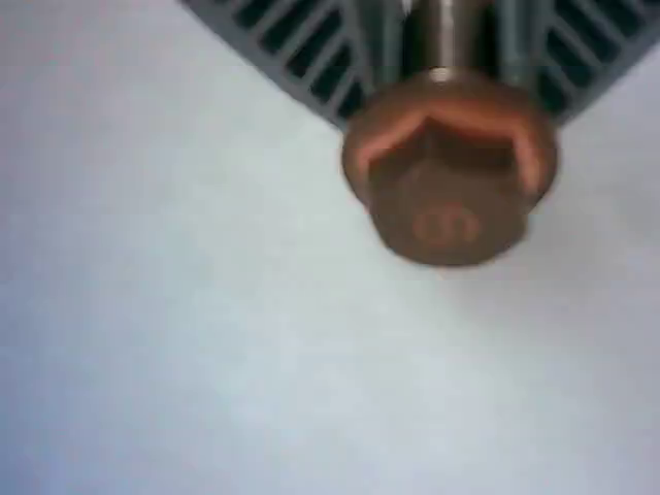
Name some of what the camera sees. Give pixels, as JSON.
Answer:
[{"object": "copper bolt", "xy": [448, 175]}]

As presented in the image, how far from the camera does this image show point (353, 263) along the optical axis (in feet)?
0.492

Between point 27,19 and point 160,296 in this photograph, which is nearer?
point 27,19

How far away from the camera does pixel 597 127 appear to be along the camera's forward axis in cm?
12.7

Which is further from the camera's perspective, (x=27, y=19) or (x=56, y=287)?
(x=56, y=287)

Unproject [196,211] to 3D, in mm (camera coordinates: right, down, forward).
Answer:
(-40, -10, 140)

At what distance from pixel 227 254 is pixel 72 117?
57 mm

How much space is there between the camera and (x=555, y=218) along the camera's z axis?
142 millimetres

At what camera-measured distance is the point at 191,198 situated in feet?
0.453

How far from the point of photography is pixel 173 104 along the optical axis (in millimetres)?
123

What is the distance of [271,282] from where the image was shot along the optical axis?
0.154 m

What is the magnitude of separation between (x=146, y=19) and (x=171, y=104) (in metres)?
0.021

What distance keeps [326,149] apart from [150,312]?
0.275 ft

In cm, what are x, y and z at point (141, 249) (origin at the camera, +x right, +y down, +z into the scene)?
(-5.9, 0.1, 14.7)

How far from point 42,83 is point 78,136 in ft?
0.050

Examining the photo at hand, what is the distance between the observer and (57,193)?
136 millimetres

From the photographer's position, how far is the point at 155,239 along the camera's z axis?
0.476 feet
